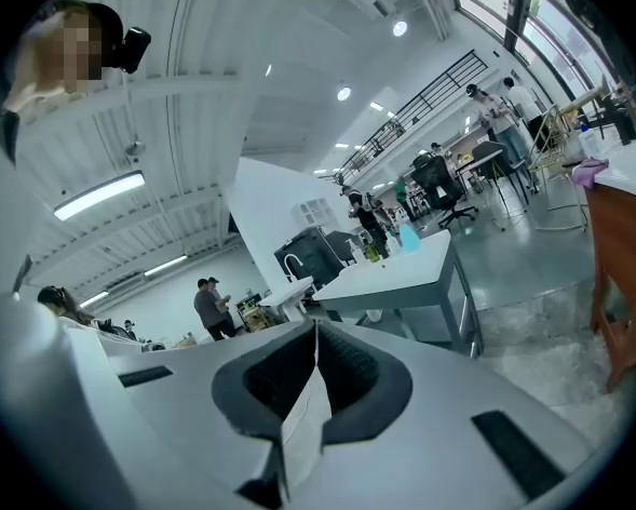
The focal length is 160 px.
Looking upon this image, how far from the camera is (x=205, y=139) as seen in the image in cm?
149.5

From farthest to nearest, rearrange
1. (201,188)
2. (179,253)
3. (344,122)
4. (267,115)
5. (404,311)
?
(344,122) > (267,115) > (179,253) > (201,188) > (404,311)

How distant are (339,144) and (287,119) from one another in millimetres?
2522

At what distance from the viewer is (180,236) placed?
315.8cm

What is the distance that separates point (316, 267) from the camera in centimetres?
213.3

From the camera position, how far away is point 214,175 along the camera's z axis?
7.183 feet

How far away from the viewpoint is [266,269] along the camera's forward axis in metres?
2.276

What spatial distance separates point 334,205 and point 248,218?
2487 millimetres

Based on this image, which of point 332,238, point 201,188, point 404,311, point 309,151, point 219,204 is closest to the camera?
point 404,311

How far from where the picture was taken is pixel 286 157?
6285mm

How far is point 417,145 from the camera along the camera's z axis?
13.985ft

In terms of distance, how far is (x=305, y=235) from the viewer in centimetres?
215.9

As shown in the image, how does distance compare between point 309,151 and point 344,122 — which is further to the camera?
point 309,151

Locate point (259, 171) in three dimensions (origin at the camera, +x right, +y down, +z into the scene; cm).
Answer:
(-132.9, -188.0, 330.3)

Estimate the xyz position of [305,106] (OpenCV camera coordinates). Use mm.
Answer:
(-456, -5006, 4275)

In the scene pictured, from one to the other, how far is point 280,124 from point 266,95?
132.1cm

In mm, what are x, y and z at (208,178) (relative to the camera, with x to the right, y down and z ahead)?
(-1758, -1196, 2171)

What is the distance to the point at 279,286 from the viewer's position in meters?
2.298

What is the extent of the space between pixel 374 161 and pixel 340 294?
628.8cm

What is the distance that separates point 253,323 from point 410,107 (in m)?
7.237

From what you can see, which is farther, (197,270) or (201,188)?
(197,270)

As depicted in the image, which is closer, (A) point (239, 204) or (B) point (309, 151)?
(A) point (239, 204)

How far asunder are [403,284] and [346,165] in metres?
7.515
